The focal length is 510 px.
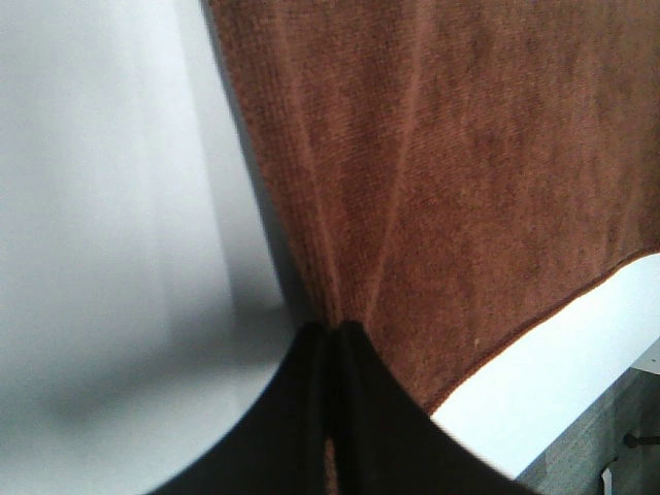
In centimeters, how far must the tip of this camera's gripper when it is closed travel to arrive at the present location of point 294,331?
1.2

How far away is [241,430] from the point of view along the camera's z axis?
7.4 cm

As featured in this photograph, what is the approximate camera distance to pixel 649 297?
0.279 metres

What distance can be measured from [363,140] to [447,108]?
1.39 inches

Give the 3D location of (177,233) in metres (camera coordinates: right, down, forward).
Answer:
(-0.031, 0.002, 0.105)

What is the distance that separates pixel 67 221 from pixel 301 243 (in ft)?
0.161

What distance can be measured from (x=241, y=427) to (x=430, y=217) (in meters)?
0.092

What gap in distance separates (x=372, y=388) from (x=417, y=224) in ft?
0.227

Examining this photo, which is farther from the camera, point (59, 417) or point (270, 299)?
point (270, 299)

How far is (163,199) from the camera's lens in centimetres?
10.2

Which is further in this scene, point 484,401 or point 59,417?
point 484,401

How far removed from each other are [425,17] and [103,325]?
0.109 meters

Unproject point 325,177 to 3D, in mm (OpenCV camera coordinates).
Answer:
(-1, -11, 123)

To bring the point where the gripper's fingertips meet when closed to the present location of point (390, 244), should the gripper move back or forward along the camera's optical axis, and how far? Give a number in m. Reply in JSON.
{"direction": "forward", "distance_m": 0.020}

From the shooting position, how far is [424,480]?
0.061 metres

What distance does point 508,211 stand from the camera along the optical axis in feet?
0.581

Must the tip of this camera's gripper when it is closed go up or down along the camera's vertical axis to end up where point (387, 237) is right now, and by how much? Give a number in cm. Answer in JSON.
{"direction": "up", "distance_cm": 2.8}

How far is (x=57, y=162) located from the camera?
8.9cm

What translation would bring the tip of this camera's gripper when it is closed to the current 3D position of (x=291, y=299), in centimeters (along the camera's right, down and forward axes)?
(-0.9, -1.3, 0.5)

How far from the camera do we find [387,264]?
141 millimetres

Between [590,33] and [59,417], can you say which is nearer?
[59,417]

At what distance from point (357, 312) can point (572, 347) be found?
14.0 centimetres

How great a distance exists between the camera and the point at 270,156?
0.367 feet

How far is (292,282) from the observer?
0.125m

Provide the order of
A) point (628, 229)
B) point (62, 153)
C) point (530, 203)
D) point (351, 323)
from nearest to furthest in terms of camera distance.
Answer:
point (62, 153) → point (351, 323) → point (530, 203) → point (628, 229)

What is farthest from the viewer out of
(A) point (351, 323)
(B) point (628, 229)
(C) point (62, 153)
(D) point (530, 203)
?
(B) point (628, 229)

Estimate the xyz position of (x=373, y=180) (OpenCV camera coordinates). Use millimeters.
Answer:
(12, -11, 132)
